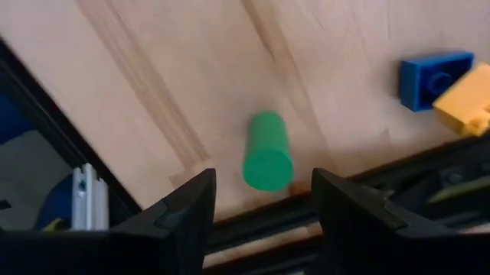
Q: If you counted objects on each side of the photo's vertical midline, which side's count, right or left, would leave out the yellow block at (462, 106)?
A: left
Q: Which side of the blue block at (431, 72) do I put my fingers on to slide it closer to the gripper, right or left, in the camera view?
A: right
